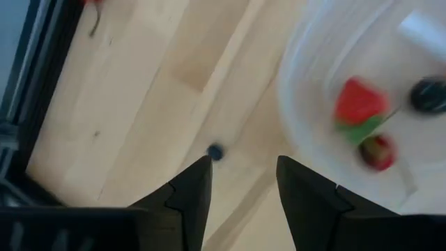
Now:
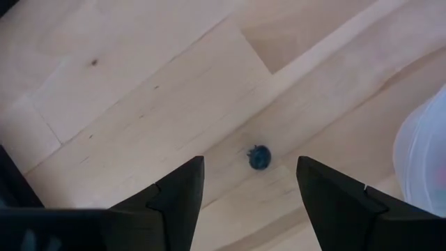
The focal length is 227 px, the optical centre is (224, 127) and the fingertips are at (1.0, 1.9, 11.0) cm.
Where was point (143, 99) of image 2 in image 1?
[133, 142]
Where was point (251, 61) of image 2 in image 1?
[185, 91]
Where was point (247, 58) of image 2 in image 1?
[181, 90]
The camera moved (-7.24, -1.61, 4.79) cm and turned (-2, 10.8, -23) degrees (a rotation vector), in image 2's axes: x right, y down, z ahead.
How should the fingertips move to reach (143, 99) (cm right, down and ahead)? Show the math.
In image 1: (133, 142)
Lens distortion: small
With the camera's turn undone = (133, 142) rotated by (2, -10.8, 23) degrees = (83, 86)
Shift in x = 83 − 143 = -60 px
Pixels from centre = 83 − 224 = -141 px
Depth = (focal length × move right − pixels from centre × move ahead) ÷ shift = (227 × (-7.24) − (-141) × 4.79) ÷ (-60) = (-1643.48 − (-675.39)) ÷ (-60) = -968.09 ÷ (-60) = 16.1 cm
Right of the camera = (x − centre x) × depth ÷ focal length = (143 − 224) × 16.1 ÷ 227 = -5.7 cm
Down from the camera = (y − centre y) × depth ÷ focal length = (99 − 127) × 16.1 ÷ 227 = -2.0 cm
From the fingertips = (right, down, depth) − fingertips = (-5.7, -2.0, 16.1) − (1.0, 1.9, 11.0) = (-6.7, -3.9, 5.1) cm
If I closed now, would that point be between the fingertips? no
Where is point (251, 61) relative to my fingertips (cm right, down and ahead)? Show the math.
In image 1: (185, 91)
Lens distortion: small
With the camera's turn undone = (185, 91) rotated by (2, -10.8, 23) degrees = (160, 59)
Shift in x = 160 − 251 = -91 px
Pixels from centre = 160 − 224 = -64 px
Depth = (focal length × move right − pixels from centre × move ahead) ÷ shift = (227 × (-7.24) − (-64) × 4.79) ÷ (-91) = (-1643.48 − (-306.56)) ÷ (-91) = -1336.92 ÷ (-91) = 14.7 cm
Right of the camera = (x − centre x) × depth ÷ focal length = (251 − 224) × 14.7 ÷ 227 = 1.7 cm
Down from the camera = (y − centre y) × depth ÷ focal length = (61 − 127) × 14.7 ÷ 227 = -4.3 cm
From the fingertips = (right, down, depth) − fingertips = (1.7, -4.3, 14.7) − (1.0, 1.9, 11.0) = (0.7, -6.2, 3.7) cm
If I closed now, would that point be between the fingertips? no
